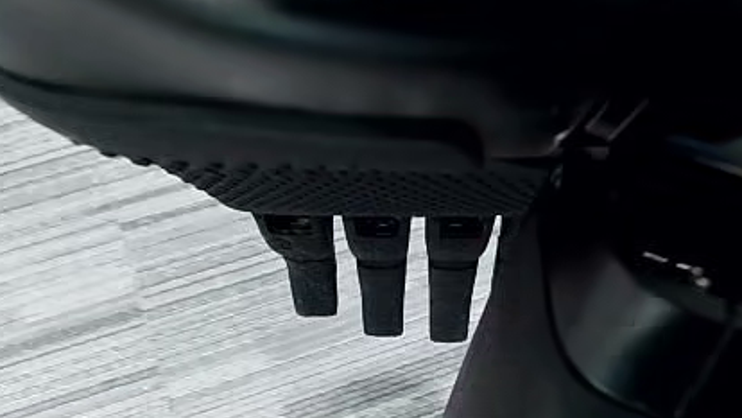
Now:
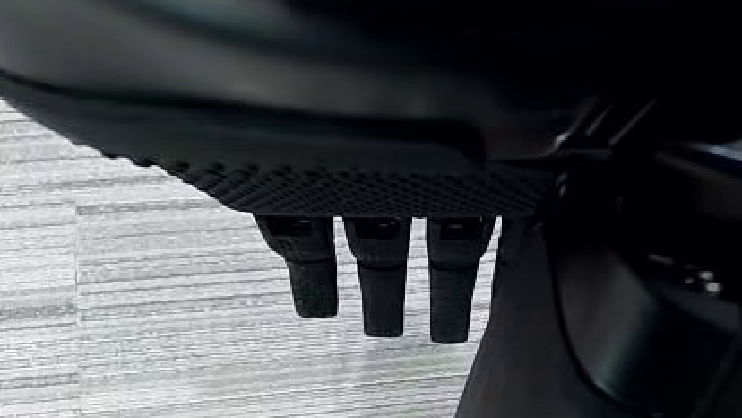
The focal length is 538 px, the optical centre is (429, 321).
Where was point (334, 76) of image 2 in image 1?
on the gripper
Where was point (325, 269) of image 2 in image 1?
on the gripper
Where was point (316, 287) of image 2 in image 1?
on the gripper
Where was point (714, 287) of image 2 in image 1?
on the gripper
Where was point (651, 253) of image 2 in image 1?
on the gripper
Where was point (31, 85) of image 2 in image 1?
on the gripper
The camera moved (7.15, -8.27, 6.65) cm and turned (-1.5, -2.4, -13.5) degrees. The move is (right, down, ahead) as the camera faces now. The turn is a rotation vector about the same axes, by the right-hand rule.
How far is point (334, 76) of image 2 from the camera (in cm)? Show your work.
Same point in image 1: it moves with the camera, so can't triangulate
Depth by eye ≈ 5.0 cm
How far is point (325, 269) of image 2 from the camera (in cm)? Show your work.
Same point in image 1: it moves with the camera, so can't triangulate
Depth by eye ≈ 14.8 cm
